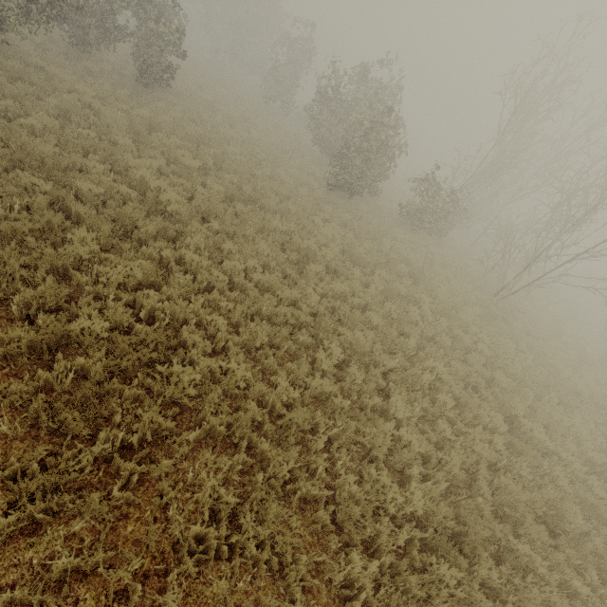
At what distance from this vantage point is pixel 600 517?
6.66 meters

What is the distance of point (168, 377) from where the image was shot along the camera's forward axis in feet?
16.3

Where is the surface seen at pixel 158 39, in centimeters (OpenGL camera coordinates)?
(-675, 1233, -1417)

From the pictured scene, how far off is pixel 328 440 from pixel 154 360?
3316 millimetres

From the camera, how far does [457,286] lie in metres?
14.9

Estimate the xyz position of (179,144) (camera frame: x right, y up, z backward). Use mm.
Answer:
(-4986, 6400, -12227)

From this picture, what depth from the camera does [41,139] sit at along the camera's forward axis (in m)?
7.77

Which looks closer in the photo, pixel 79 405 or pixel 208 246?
pixel 79 405

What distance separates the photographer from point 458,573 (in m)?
4.11

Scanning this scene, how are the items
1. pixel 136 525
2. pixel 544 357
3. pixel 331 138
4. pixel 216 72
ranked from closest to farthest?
1. pixel 136 525
2. pixel 544 357
3. pixel 331 138
4. pixel 216 72

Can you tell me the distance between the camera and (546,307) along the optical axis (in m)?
20.1

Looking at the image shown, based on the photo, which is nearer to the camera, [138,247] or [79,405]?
[79,405]

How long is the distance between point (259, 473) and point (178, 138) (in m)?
13.0

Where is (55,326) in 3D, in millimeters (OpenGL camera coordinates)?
(-3719, -348, -4551)

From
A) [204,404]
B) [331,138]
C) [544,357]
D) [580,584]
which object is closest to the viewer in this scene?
[204,404]

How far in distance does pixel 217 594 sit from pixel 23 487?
233 centimetres

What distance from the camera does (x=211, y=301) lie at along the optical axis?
6.61m

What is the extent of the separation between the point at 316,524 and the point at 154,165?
34.1 feet

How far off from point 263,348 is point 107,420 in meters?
2.89

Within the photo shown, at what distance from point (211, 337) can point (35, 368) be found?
8.60 feet

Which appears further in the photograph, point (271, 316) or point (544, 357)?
point (544, 357)

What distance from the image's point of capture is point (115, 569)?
2.90 meters

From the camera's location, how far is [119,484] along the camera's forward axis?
3.54m
